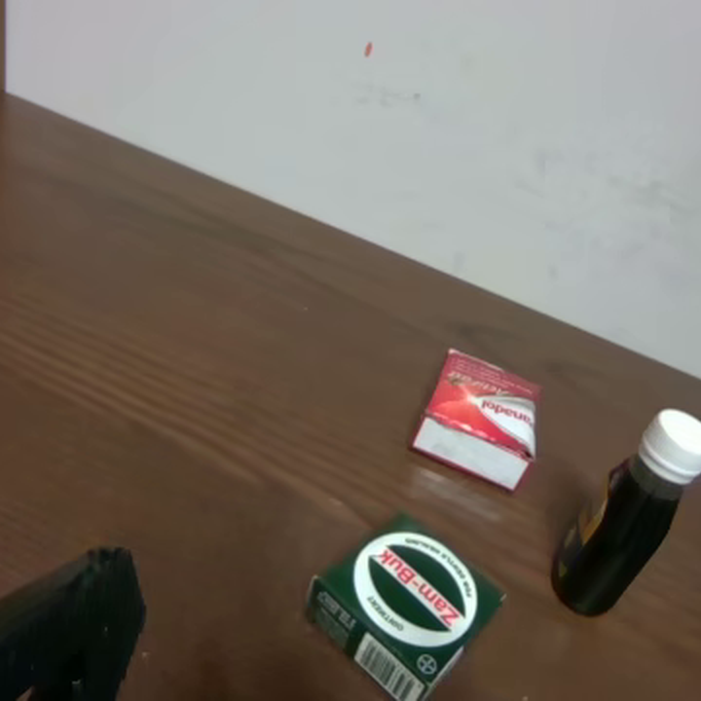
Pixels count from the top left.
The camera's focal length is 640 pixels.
> Where do I need to move, side to side and up and down, to be pointing at the green Zam-Buk box at (402, 602)? Report lengths in meters.
Translate 0.010 metres to the left and 0.133 metres down.
> Does the dark bottle lie on the left-hand or right-hand side of the gripper?
Going by the photo, right.
> In which direction and by how much should the end effector translate sideways to align with the white cap? Report lengths in meters.
Roughly 0.111 metres to the right.
> With 0.2 metres more along my pointing direction, would I still be short of the green Zam-Buk box at (402, 602)? Return a boolean.
False
> Which way, and how far, should the hand shift sideways to be centered on the red box at (479, 425)? Report lengths in meters.
Estimate: 0.031 metres to the right.
